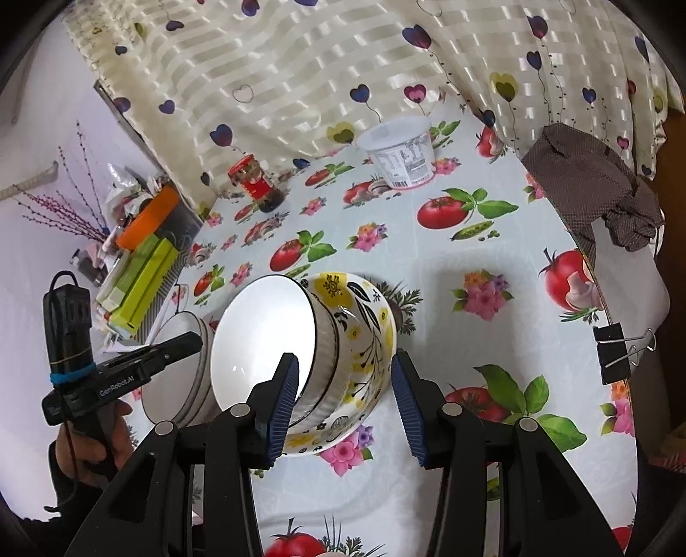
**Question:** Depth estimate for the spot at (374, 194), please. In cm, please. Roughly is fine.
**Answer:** ~41cm

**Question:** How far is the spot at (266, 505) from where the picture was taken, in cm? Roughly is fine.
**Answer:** ~19cm

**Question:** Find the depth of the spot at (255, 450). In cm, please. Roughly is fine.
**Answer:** ~6cm

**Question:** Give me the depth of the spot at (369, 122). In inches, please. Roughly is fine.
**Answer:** ~21in

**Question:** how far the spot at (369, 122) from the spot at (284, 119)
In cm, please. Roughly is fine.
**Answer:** ~20cm

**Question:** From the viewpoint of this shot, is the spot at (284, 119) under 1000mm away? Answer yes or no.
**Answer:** yes

